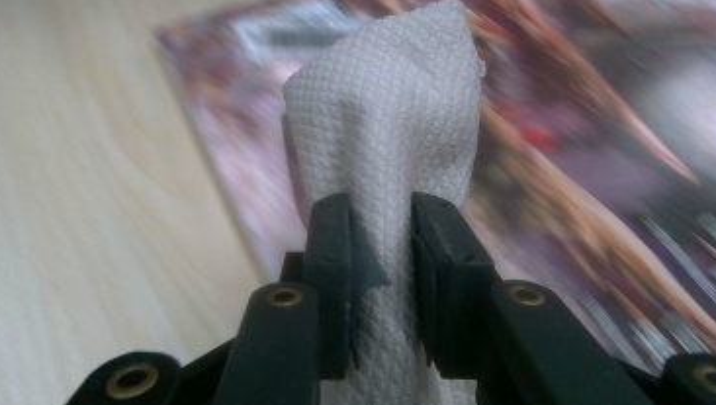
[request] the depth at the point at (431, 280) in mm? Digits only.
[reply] 74
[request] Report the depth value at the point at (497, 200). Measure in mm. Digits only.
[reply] 127
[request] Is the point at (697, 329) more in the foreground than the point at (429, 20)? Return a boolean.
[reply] False
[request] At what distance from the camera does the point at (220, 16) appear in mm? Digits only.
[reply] 143
